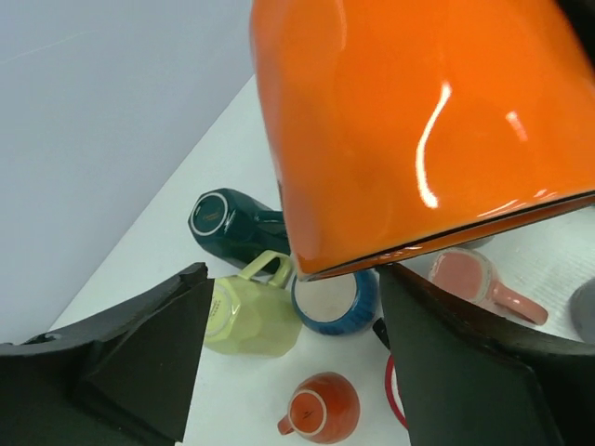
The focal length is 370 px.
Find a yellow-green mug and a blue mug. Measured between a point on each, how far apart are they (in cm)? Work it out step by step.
Yellow-green mug: at (253, 318), depth ≈ 33.5 cm
Blue mug: at (336, 306), depth ≈ 33.1 cm
Gap in the image plane ≈ 7.7 cm
Depth gap = 33.5 - 33.1 = 0.4 cm
Total distance = sqrt(gap in the image plane^2 + depth gap^2) = sqrt(7.7^2 + 0.4^2) = 7.7 cm
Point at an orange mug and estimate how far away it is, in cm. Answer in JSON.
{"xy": [323, 411], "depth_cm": 31.4}
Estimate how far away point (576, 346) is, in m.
0.066
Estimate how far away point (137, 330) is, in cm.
8.3
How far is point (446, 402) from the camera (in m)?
0.083
